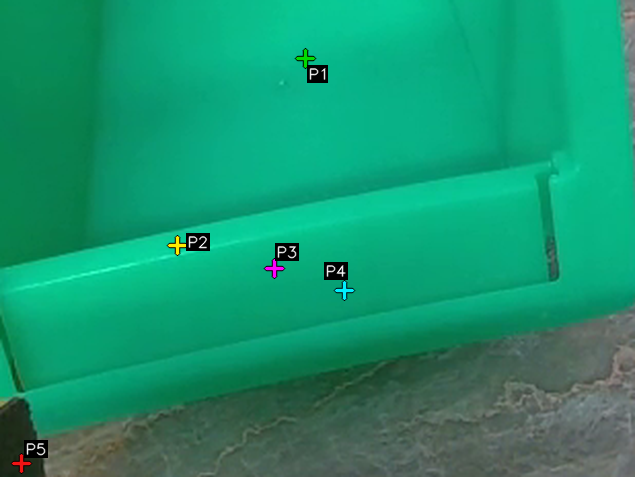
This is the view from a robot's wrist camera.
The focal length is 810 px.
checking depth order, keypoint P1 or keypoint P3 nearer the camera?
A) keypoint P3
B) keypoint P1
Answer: A)
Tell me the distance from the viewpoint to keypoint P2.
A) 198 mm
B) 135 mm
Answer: B)
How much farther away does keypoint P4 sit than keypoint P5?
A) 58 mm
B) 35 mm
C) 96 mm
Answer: B)
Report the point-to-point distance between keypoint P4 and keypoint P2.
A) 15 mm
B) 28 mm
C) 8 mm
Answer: B)
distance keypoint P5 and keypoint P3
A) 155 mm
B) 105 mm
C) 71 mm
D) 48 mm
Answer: D)
